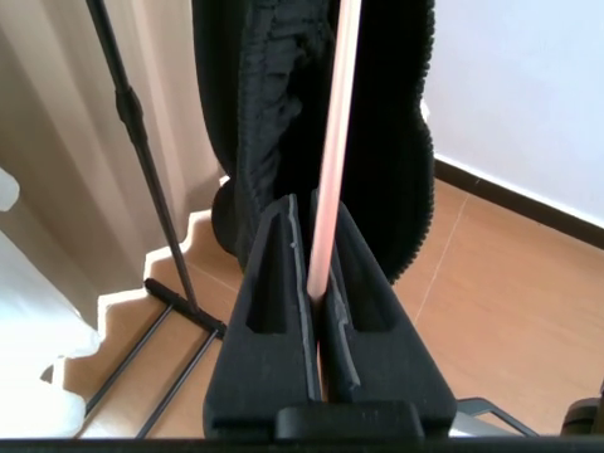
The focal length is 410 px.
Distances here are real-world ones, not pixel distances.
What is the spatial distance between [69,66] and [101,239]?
452 millimetres

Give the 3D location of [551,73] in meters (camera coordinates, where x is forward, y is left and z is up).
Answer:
(1.249, -0.728, 0.448)

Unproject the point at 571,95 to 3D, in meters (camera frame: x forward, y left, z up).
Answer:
(1.268, -0.796, 0.390)

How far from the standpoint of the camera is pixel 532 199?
1.605m

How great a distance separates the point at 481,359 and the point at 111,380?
1.116m

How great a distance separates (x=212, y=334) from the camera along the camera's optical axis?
1.222 meters

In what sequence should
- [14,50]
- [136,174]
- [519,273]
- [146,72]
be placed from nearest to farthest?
[14,50]
[146,72]
[136,174]
[519,273]

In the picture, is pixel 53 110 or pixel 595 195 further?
pixel 595 195

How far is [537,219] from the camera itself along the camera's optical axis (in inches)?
65.21

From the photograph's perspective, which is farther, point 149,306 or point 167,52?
point 149,306

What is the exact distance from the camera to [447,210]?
5.457 ft

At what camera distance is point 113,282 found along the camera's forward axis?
47.61 inches

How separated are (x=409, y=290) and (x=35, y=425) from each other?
1.148 meters

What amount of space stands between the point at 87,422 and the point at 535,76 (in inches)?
63.38

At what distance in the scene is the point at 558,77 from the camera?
4.089 ft

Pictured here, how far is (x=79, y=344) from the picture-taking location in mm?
795

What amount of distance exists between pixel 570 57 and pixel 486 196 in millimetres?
606

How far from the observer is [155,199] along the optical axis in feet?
2.432

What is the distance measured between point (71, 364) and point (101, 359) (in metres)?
0.083

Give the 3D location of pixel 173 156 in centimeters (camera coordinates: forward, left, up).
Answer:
(112.1, 35.7, 19.4)

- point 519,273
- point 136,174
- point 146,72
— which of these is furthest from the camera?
point 519,273

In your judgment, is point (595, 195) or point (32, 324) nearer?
point (32, 324)

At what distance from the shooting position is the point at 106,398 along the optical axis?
1.097 metres
